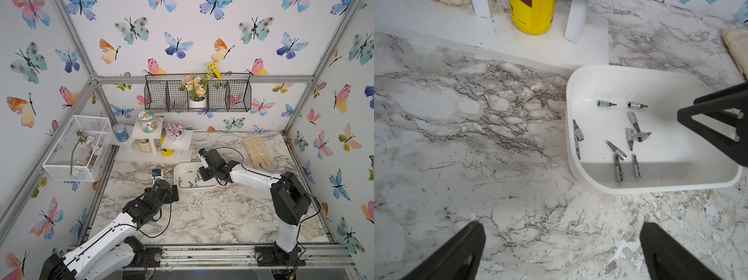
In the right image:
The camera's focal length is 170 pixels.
Should the end effector go left or right so it's aligned with the yellow bottle at (532, 6)?
A. left
B. right
A
What's the along-axis gap between the gripper tips and the yellow bottle at (532, 6)?
A. 435 mm
B. 236 mm
B
Looking at the wrist camera feed, what's the up/down separation between the yellow bottle at (532, 6) and the gripper's pointing line?
A. 135 mm down
B. 135 mm up
B
